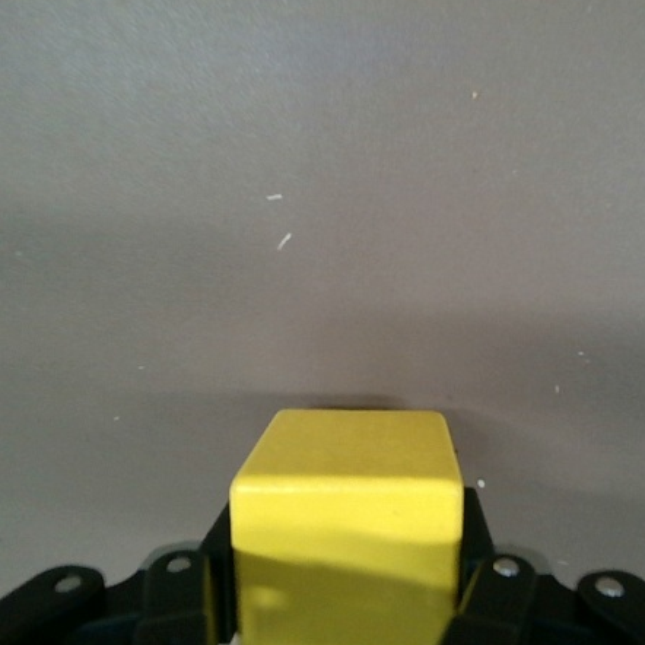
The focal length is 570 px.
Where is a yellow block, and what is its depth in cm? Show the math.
Location: (346, 496)
Edge pixels: (232, 535), (460, 535)
Apparent size = 460 − 232 = 228 px
Actual size ≈ 4.8 cm
Depth = focal length × actual size ÷ apparent size = 570 × 4.8 ÷ 228 = 12.0 cm
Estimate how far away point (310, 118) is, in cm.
17.2
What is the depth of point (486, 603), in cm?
10.3
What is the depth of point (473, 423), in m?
0.187
